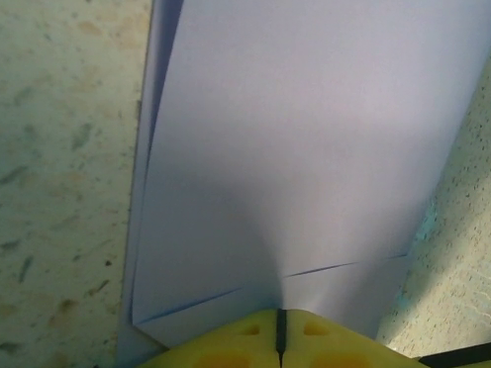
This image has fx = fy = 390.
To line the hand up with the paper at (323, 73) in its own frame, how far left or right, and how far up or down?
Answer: Shift 0.8 centimetres right and 5.8 centimetres up.
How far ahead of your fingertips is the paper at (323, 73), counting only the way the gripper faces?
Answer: 1.4 centimetres along the approach axis.
